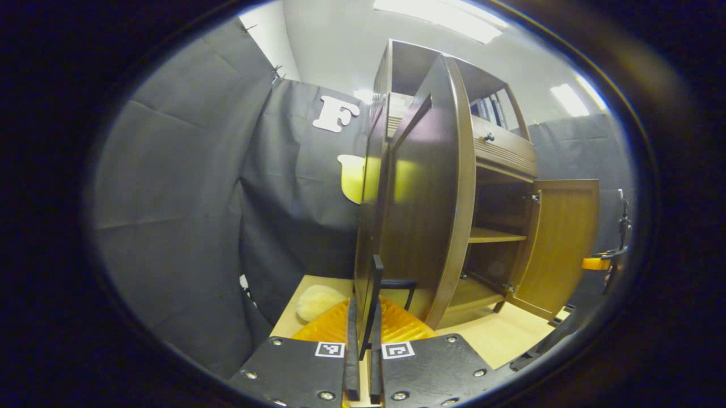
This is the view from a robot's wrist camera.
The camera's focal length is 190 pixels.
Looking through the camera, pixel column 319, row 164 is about 0.918 m away.
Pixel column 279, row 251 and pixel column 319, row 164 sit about 0.564 m from each other.
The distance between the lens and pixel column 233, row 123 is 0.631 m.
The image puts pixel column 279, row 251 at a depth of 0.841 m.
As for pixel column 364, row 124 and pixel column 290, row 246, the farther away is pixel column 364, row 124.
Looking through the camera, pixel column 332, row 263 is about 0.923 m away.
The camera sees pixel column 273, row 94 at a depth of 0.842 m.
